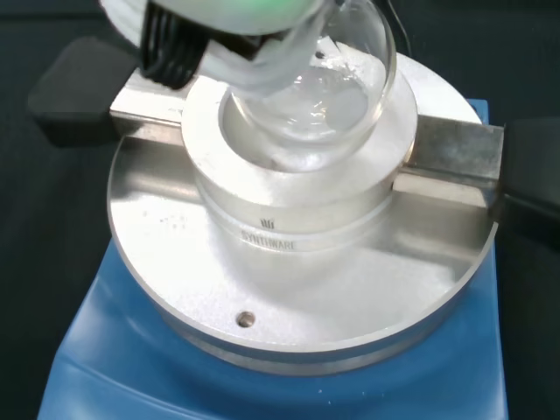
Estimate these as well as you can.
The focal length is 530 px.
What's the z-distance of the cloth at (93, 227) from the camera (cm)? I can't see the cloth here.
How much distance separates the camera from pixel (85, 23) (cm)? Its depth is about 39.0 cm.
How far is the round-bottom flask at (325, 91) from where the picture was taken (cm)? 16.4 cm from the camera.
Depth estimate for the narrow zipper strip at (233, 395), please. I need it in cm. No narrow zipper strip in view, so I can't say.
